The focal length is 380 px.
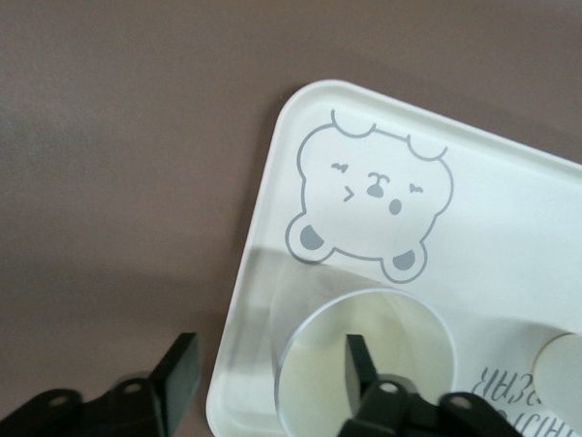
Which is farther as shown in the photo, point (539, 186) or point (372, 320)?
point (539, 186)

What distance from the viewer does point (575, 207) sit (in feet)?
0.82

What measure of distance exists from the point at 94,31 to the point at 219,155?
0.09 metres

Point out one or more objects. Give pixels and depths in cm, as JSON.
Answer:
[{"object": "cup", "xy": [320, 392], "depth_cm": 21.1}]

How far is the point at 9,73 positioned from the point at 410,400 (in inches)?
8.91

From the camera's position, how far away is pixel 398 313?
20.0cm

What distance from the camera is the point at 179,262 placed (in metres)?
0.21

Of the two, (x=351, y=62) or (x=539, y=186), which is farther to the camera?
(x=539, y=186)

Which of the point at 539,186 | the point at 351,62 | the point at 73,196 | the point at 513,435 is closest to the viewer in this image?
the point at 513,435

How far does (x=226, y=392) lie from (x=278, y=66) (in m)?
0.19

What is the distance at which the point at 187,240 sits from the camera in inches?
8.23

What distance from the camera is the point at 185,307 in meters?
0.21

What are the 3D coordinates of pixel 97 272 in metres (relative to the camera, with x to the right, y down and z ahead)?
(-0.104, 0.029, 0.202)

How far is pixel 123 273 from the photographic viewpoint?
20.4 cm

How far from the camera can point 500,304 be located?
0.818 ft

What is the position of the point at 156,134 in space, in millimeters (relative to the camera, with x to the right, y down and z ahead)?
(-72, -45, 200)

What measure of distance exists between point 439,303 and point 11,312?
24.6 cm

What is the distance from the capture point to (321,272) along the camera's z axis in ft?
0.71
